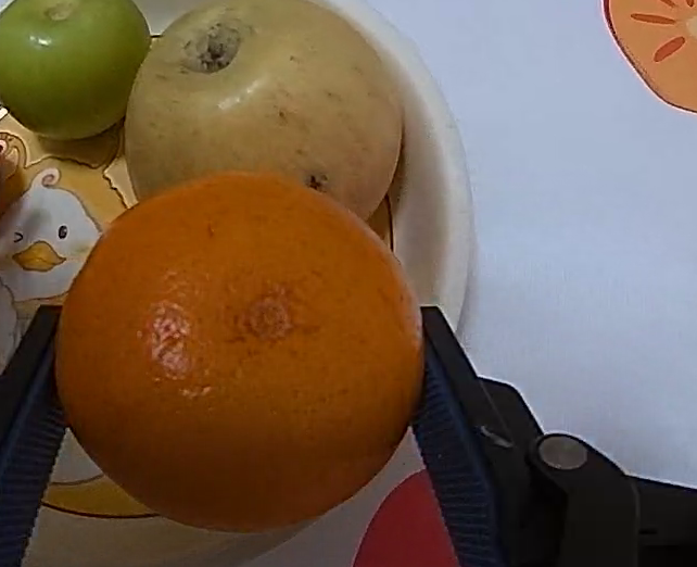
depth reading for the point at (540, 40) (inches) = 8.5
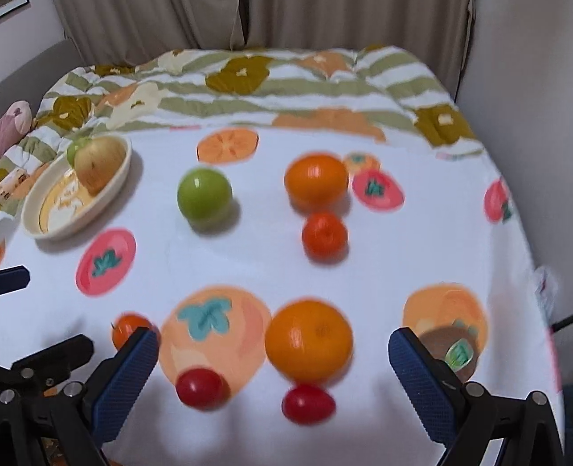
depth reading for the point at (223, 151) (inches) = 13.0
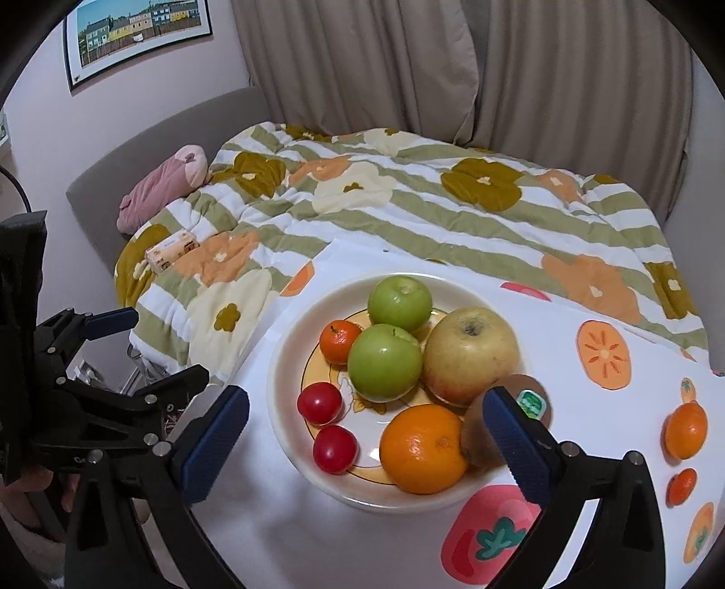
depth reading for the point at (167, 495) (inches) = 1.7
